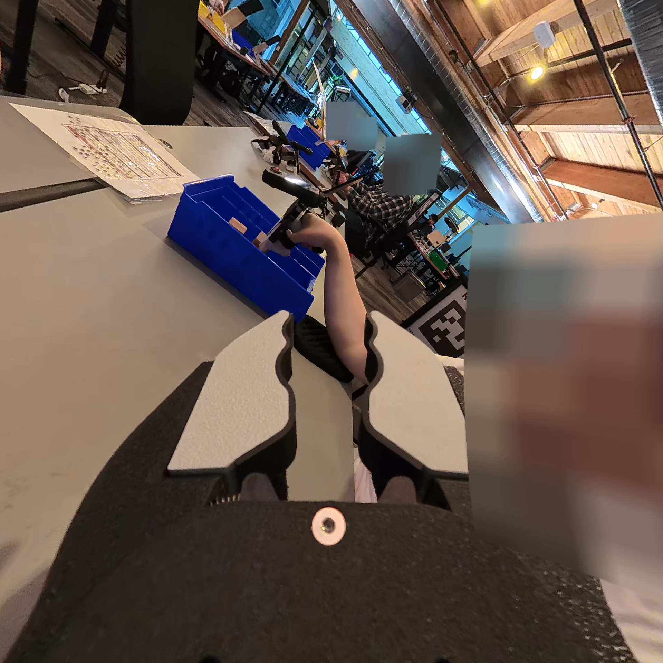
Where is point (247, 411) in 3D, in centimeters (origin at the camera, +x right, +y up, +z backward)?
(-2.3, -2.2, -7.6)

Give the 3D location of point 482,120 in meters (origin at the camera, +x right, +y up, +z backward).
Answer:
(2.678, 3.734, -4.919)

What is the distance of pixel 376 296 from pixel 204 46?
4204 mm

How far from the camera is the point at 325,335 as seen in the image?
64.1 centimetres

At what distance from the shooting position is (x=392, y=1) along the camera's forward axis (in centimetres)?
415.4

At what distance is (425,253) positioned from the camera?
15.112 ft

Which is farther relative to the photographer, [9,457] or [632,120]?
[632,120]

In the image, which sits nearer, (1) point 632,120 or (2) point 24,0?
(2) point 24,0

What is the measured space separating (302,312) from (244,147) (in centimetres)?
115.0

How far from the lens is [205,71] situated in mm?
4170

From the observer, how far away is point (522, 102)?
16.389 ft

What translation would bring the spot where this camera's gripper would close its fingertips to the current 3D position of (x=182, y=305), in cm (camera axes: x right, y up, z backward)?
(-22.8, 3.2, -28.3)

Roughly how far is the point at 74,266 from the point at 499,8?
6.250 metres

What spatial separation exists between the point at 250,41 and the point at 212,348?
605.9 centimetres

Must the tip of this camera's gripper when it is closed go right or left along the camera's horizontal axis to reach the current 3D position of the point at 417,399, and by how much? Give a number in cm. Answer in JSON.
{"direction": "right", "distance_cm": 2.6}

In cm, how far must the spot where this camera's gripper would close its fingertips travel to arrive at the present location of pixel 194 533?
10.8

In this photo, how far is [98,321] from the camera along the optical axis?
0.324 metres

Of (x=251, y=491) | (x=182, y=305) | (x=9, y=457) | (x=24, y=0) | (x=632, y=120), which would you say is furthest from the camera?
(x=632, y=120)

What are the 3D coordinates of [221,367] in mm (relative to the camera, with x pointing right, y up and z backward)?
(-36, -12, -91)

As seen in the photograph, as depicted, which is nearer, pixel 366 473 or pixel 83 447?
pixel 83 447

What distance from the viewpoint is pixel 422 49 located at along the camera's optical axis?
456.7cm

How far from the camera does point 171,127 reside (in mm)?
859

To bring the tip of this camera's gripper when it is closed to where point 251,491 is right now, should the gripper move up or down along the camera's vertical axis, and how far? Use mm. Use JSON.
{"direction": "down", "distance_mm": 41}

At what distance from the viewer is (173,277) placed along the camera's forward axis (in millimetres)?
448

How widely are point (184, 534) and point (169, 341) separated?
1.244 feet

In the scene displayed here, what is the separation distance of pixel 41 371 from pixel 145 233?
289 millimetres

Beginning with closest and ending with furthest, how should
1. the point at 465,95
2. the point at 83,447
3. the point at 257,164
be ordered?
1. the point at 83,447
2. the point at 257,164
3. the point at 465,95
